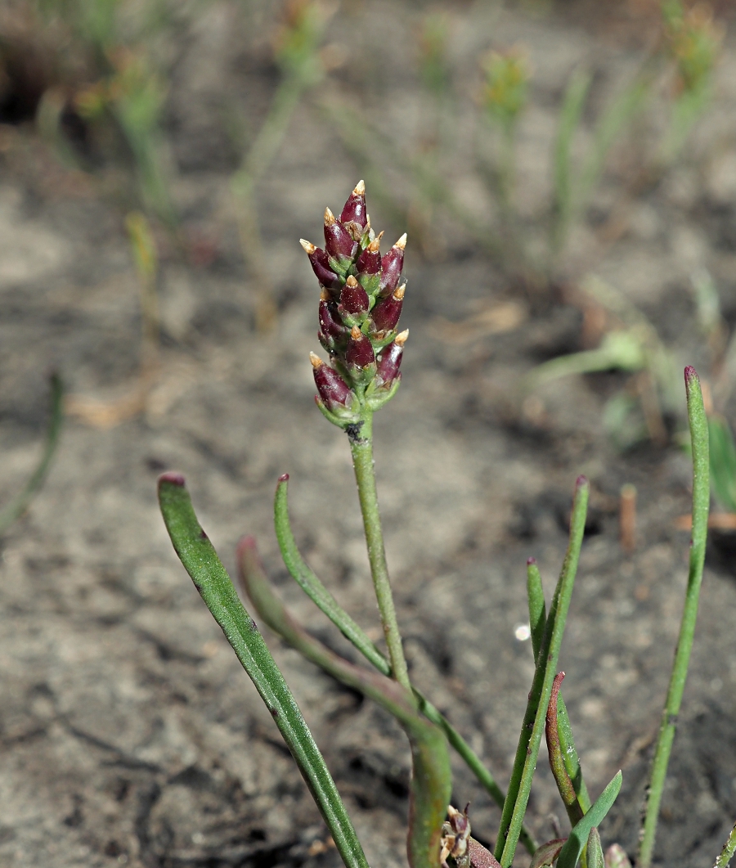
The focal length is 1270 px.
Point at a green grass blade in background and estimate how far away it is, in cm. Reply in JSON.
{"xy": [566, 151], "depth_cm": 15.6}
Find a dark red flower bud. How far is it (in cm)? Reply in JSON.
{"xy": [392, 267], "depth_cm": 7.1}
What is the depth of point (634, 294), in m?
0.168
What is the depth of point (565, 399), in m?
0.151
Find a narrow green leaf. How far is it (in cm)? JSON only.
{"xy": [370, 649], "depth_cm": 8.1}
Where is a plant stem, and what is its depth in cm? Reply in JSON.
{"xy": [377, 542], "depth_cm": 7.5}
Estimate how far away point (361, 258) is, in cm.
6.9
